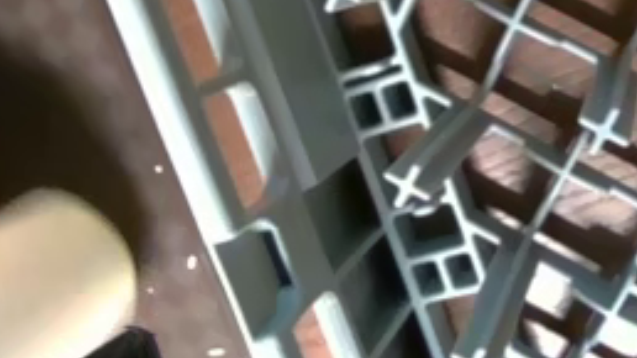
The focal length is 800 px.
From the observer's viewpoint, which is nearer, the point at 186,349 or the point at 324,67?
the point at 324,67

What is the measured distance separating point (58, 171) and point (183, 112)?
0.543ft

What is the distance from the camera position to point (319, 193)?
270mm

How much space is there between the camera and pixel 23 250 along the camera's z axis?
33.8 centimetres

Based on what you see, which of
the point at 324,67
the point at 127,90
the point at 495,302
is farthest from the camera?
the point at 127,90

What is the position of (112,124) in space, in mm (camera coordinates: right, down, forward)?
(-82, -23, 349)

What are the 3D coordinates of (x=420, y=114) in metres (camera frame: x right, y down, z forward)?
(0.037, -0.023, 0.280)

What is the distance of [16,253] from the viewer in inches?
13.28

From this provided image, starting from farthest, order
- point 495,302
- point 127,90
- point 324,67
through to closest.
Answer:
point 127,90 > point 324,67 > point 495,302

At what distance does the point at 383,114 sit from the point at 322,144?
2.9 cm

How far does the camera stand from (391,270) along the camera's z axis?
30.1cm

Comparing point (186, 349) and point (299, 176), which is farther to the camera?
point (186, 349)

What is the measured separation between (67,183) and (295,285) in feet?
0.522

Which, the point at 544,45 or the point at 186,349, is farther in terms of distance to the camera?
the point at 186,349

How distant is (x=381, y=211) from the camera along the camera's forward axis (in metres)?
0.297

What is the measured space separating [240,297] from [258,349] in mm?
15

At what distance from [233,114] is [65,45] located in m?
0.112

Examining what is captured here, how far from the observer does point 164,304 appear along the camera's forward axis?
368 millimetres

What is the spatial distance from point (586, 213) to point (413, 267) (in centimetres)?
6.7

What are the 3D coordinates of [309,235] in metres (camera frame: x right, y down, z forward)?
(-0.001, 0.017, 0.257)

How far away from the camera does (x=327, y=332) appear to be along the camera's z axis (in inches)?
10.01

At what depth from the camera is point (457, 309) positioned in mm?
313

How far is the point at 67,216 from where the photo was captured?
1.181ft
